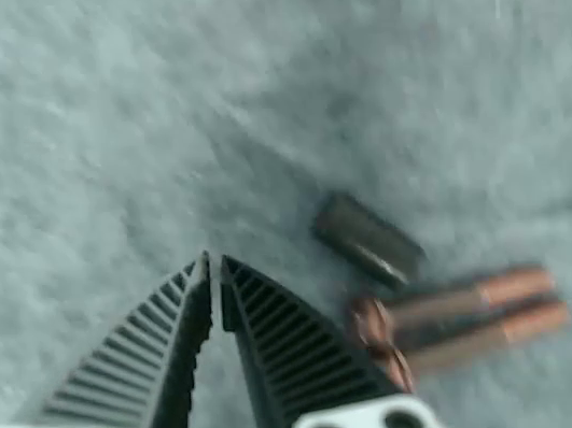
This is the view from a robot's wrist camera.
Taking 30 centimetres as the threshold, is pixel <54, 223> beyond it from the camera? Nope.
the camera and the loose sleeve at <367, 239> less than 9.1 centimetres apart? Nope.
What's the range from the camera to pixel <480, 114>, in cm? 17.3 centimetres.
Is pixel <370, 375> in excess of 4.5 centimetres from the lens? Yep.
How far are the loose sleeve at <367, 239> and pixel <370, 375> from each other, in cm? 7.7 centimetres.
Using depth, how far is pixel <361, 61> from pixel <480, 114>, in cm? 4.6 centimetres.
